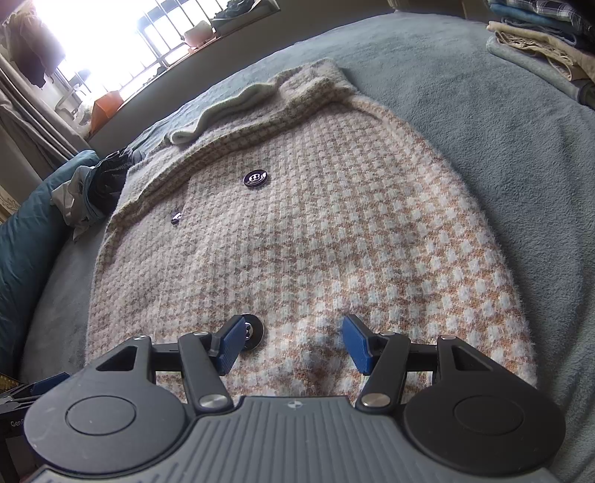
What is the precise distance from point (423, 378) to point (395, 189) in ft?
0.477

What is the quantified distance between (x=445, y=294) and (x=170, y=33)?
2382 millimetres

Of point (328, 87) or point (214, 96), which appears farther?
point (214, 96)

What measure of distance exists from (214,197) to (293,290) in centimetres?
17.1

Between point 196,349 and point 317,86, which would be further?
point 317,86

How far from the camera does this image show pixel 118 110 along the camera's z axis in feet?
4.051

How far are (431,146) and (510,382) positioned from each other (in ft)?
0.649

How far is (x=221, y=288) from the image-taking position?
220 millimetres

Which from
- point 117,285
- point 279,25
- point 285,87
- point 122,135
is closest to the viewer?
point 117,285

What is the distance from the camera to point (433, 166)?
0.625ft

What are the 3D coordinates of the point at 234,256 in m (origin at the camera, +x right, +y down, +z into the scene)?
(-0.051, 0.002, 0.229)

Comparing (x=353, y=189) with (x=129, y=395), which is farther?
(x=353, y=189)

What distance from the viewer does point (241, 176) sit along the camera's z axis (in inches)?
12.22

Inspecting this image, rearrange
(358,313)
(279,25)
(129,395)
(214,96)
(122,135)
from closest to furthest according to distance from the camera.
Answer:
1. (129,395)
2. (358,313)
3. (214,96)
4. (279,25)
5. (122,135)

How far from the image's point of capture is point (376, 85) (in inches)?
13.17

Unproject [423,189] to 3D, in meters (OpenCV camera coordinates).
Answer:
(0.100, -0.050, 0.195)

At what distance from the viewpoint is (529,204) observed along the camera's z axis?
0.499 ft

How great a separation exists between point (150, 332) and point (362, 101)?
0.333m

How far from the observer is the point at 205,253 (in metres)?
0.246

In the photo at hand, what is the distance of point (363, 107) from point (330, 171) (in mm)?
101

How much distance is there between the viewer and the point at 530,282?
128 millimetres

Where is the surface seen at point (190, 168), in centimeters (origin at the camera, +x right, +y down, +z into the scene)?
(-14.3, -11.7, 34.7)

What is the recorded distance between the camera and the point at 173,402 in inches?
2.08
